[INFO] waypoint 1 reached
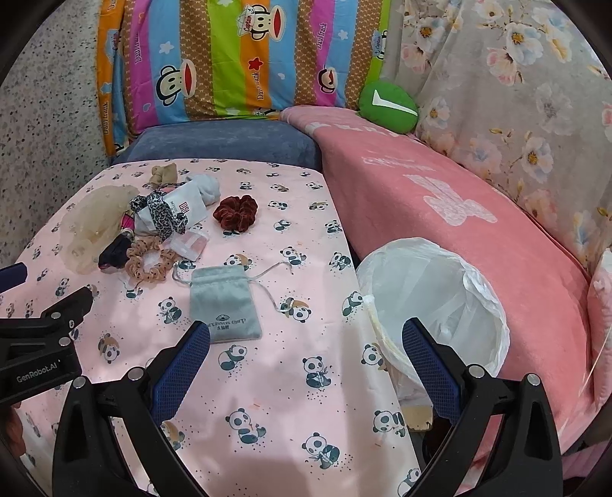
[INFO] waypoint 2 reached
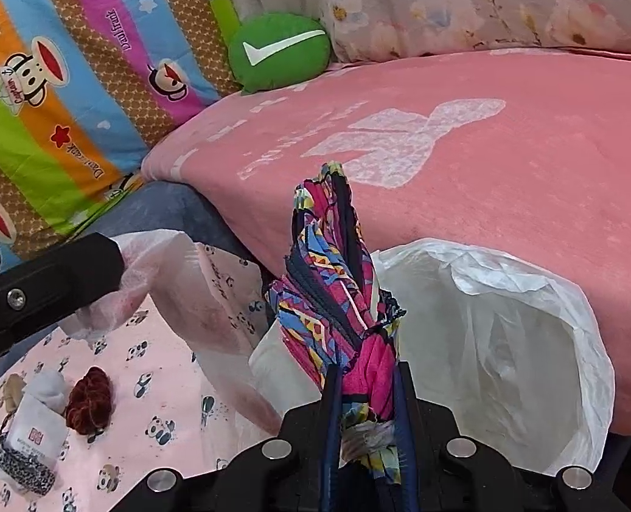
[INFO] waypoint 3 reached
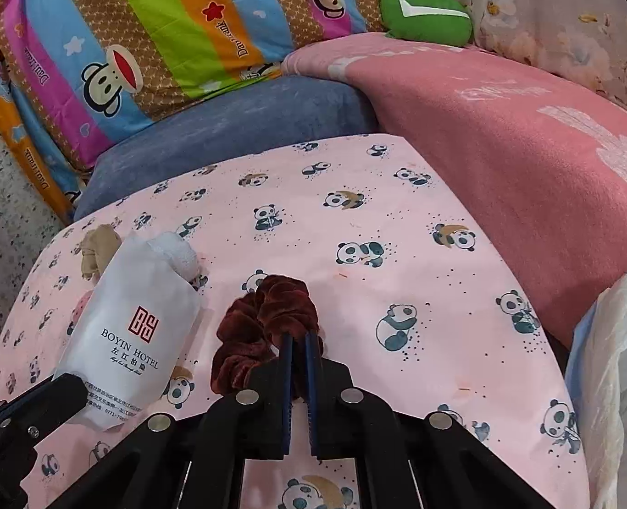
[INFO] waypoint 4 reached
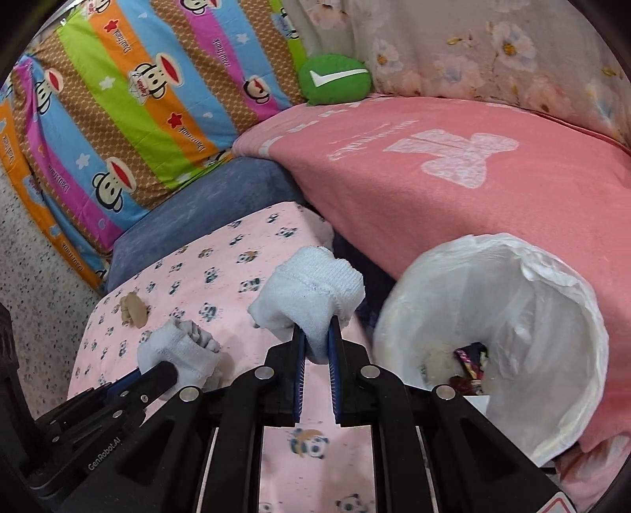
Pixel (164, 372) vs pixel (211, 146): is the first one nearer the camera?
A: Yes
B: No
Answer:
A: Yes
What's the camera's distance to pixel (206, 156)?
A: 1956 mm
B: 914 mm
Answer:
B: 914 mm
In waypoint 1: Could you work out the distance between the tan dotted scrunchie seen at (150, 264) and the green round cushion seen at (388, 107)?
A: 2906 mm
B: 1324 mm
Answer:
B: 1324 mm
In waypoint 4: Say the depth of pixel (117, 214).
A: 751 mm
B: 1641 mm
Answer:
A: 751 mm
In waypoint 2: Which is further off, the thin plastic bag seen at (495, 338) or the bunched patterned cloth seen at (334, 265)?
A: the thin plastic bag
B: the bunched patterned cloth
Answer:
A: the thin plastic bag
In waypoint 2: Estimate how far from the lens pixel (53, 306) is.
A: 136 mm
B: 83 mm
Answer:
B: 83 mm
